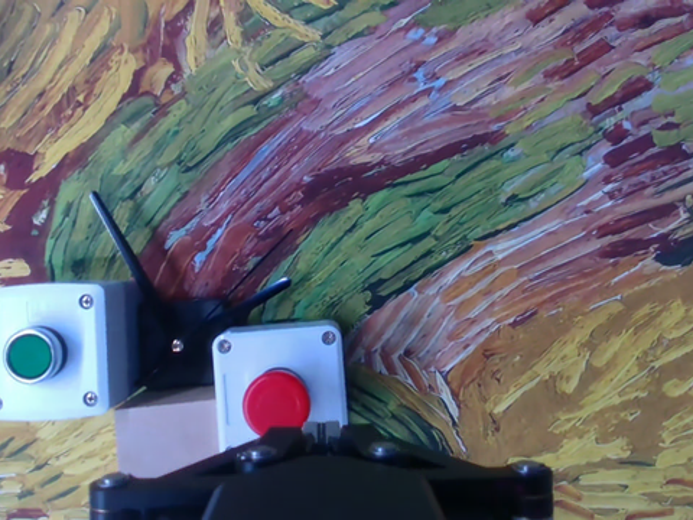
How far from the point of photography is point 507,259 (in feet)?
1.396

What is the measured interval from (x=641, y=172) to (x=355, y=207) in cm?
18.6

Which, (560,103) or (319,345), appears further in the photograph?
(560,103)

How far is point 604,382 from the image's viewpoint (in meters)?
0.427

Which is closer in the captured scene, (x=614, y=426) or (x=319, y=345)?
(x=319, y=345)

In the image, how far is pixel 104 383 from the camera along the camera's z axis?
353mm

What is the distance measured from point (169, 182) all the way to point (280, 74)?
0.333 ft

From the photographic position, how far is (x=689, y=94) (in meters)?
0.426

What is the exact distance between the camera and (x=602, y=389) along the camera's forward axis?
0.427 m

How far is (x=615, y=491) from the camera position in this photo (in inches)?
16.86

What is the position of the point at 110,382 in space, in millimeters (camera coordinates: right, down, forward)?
(-130, 67, 359)

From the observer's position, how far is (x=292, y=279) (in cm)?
42.4

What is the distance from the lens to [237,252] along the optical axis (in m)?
0.423

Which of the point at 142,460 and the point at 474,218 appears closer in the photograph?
the point at 142,460

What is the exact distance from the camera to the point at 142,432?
0.368 metres

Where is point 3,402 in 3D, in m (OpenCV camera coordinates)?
(-0.185, 0.077, 0.351)

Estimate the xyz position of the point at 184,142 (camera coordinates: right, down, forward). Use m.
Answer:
(-0.106, -0.077, 0.424)

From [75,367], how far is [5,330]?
4.3cm

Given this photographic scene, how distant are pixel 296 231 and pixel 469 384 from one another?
0.150 meters

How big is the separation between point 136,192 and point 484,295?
0.236 m

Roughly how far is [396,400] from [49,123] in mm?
289
